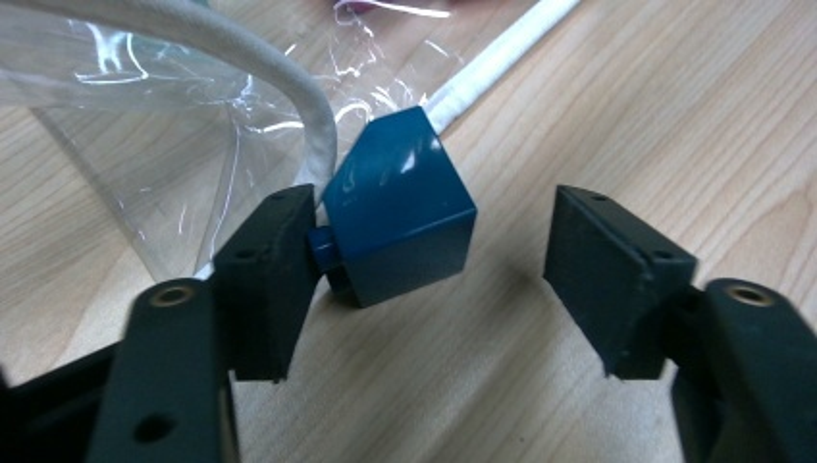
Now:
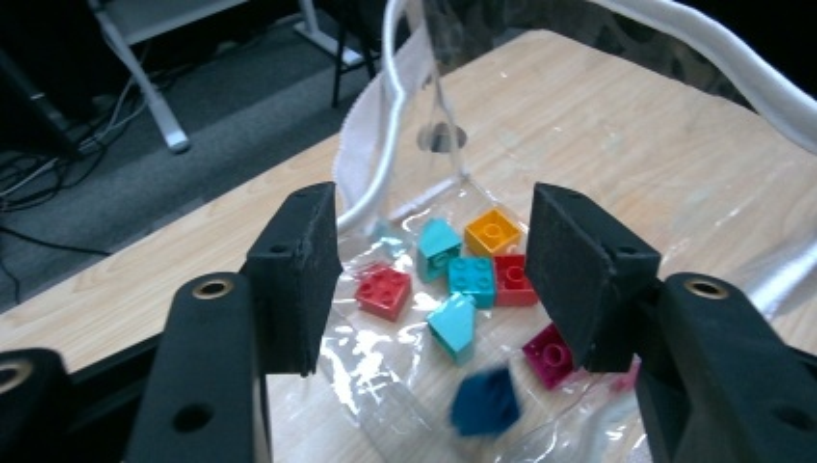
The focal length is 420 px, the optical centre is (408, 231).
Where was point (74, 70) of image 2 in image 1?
out of view
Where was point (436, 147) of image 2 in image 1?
out of view
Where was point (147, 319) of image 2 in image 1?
out of view
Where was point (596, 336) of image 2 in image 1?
on the gripper
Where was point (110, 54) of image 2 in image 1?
out of view
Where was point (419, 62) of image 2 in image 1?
out of view
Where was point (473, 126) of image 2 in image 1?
out of view
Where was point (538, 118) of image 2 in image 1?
out of view
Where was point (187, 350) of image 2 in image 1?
on the gripper
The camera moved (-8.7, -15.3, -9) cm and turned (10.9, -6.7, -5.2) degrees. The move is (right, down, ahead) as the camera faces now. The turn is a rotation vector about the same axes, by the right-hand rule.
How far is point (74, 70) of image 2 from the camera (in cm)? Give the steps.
Same point in image 1: out of view, so can't triangulate
Depth by eye ≈ 161.8 cm
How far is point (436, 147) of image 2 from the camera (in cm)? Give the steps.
Same point in image 1: out of view, so can't triangulate
Depth by eye ≈ 41.0 cm
